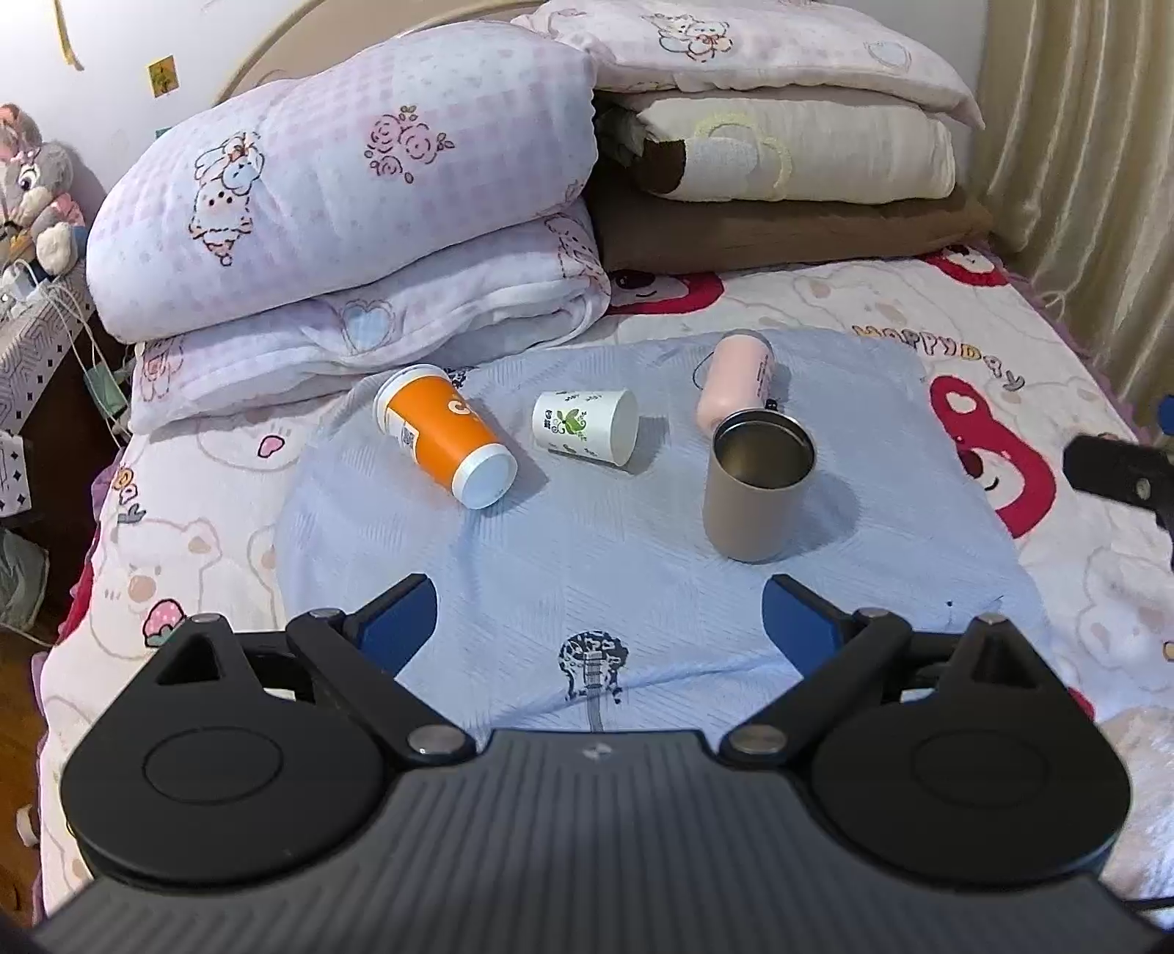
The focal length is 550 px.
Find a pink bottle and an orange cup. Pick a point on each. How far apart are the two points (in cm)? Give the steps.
Pink bottle: pixel (739, 365), depth ≈ 49.1 cm
Orange cup: pixel (422, 409), depth ≈ 46.7 cm
Offset across the image ≈ 28.9 cm
Depth offset = 49.1 − 46.7 = 2.4 cm
Straight-line distance = √(offset across the image² + depth offset²) = √(28.9² + 2.4²) = 29.0 cm
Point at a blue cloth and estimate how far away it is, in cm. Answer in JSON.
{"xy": [588, 607], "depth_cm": 41.2}
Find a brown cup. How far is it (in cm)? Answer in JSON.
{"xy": [760, 452], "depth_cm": 38.6}
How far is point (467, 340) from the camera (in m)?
0.60
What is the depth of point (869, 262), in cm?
71.4
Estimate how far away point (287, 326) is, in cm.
54.6
